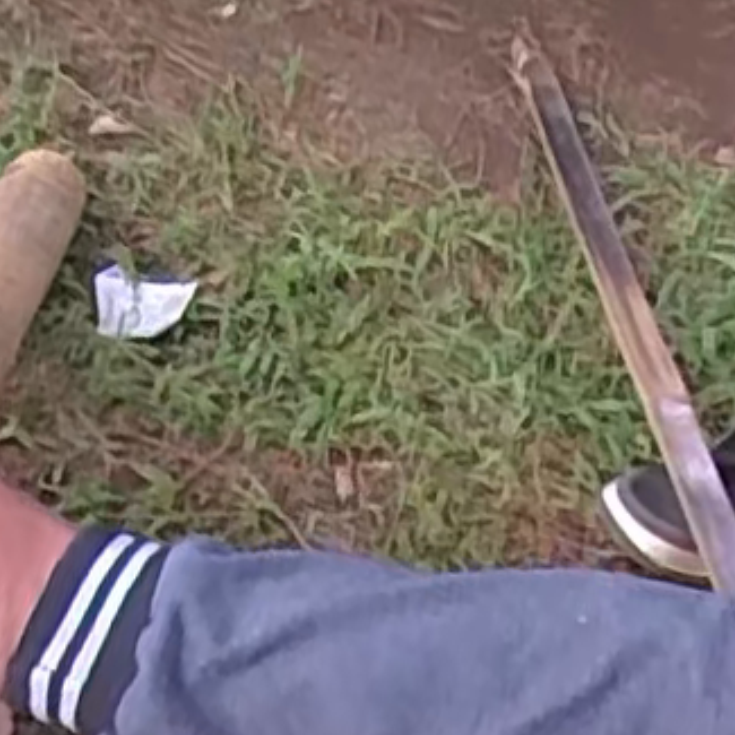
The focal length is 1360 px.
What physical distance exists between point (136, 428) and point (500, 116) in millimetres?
507

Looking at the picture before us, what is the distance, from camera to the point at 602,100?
1.31m

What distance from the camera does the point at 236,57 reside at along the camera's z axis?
4.249ft

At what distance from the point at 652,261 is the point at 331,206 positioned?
28.5 cm

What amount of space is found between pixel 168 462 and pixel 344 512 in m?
0.12

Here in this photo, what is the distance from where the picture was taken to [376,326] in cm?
104.5

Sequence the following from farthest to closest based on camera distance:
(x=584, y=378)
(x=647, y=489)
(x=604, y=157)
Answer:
(x=604, y=157) → (x=584, y=378) → (x=647, y=489)

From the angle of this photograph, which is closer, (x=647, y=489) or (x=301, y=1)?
(x=647, y=489)

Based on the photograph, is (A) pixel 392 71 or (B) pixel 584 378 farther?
(A) pixel 392 71

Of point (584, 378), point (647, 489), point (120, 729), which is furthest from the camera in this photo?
point (584, 378)

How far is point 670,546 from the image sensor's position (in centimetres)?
84.9

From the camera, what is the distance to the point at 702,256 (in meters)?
1.18

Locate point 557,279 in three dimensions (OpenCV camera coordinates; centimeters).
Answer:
(15.8, -7.4, 112.9)

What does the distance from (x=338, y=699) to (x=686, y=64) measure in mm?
1016

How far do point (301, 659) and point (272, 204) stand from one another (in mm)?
656

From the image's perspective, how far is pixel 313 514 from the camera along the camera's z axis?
0.88 m

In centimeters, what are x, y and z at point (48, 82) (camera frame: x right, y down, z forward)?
(-29.1, -26.0, 123.0)

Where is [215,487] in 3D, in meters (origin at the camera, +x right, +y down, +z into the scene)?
(-0.099, 0.078, 0.886)

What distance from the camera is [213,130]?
3.896ft

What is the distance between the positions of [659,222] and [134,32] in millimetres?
540

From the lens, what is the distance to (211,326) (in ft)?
3.36

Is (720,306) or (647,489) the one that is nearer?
(647,489)

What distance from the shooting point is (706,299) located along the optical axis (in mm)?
1141
